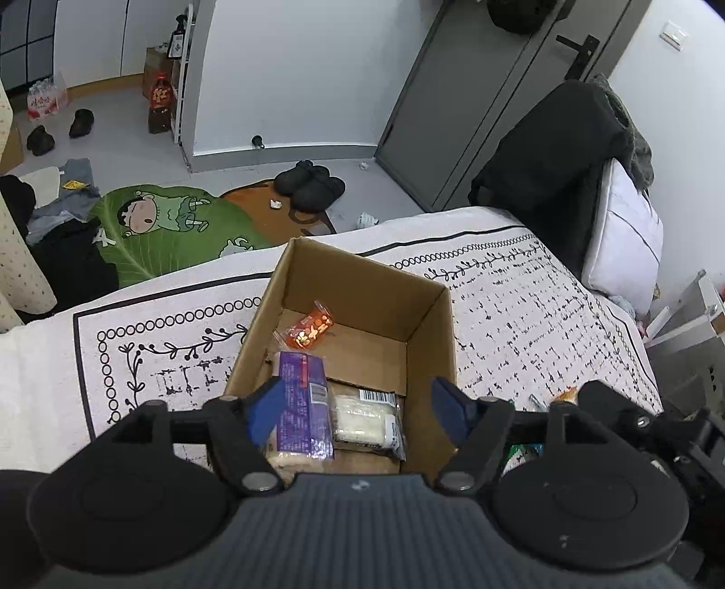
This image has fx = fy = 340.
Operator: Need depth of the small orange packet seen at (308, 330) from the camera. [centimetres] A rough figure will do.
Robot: 31 centimetres
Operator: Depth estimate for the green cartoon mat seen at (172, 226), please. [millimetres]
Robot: 928 millimetres
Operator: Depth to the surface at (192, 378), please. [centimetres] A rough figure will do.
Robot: 27 centimetres
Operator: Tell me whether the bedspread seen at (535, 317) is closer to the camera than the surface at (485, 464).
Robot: no
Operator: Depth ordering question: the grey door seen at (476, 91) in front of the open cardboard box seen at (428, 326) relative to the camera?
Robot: no
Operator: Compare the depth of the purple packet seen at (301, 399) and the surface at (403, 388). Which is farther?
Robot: the surface at (403, 388)
